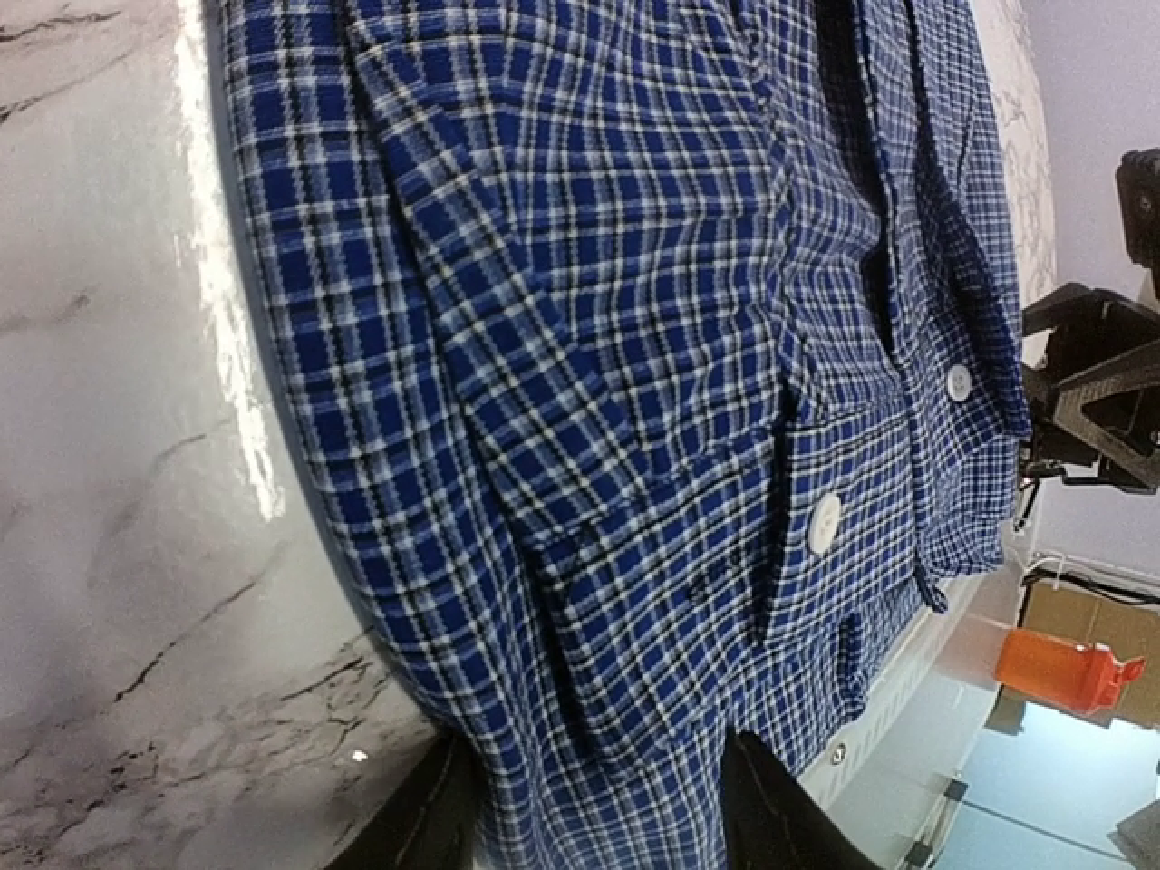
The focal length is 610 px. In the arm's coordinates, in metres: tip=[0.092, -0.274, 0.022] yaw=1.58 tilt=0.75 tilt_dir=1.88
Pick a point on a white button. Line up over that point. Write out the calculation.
White button: pixel (827, 512)
Where the gripper would land: (563, 740)
Gap right in the picture ≈ 0.057 m
Gap up in the picture ≈ 0.032 m
Picture right, in the arm's axes = (cos(yaw), sin(yaw)) = (cos(1.58), sin(1.58)) = (-0.009, 1.000)
Picture up, in the arm's axes = (-sin(yaw), cos(yaw)) = (-1.000, -0.009)
Move = gap right × picture right + gap up × picture up = 0.057 × (-0.009, 1.000) + 0.032 × (-1.000, -0.009) = (-0.033, 0.057) m
New position = tip + move = (0.092, -0.274) + (-0.033, 0.057) = (0.059, -0.217) m
Length of the move = √((-0.033)² + 0.057²) = 0.066 m
Lined up to begin with (within 0.02 m)? 0.066 ≥ 0.02, so no
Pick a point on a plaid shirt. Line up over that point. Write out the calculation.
Plaid shirt: pixel (638, 281)
Where the gripper would land: (563, 740)
Gap right in the picture ≈ 0.014 m
Gap up in the picture ≈ 0.077 m
Picture right, in the arm's axes = (cos(yaw), sin(yaw)) = (cos(1.58), sin(1.58)) = (-0.009, 1.000)
Picture up, in the arm's axes = (-sin(yaw), cos(yaw)) = (-1.000, -0.009)
Move = gap right × picture right + gap up × picture up = 0.014 × (-0.009, 1.000) + 0.077 × (-1.000, -0.009) = (-0.077, 0.013) m
New position = tip + move = (0.092, -0.274) + (-0.077, 0.013) = (0.015, -0.261) m
Length of the move = √((-0.077)² + 0.013²) = 0.078 m
Lined up to begin with (within 0.02 m)? 0.078 ≥ 0.02, so no
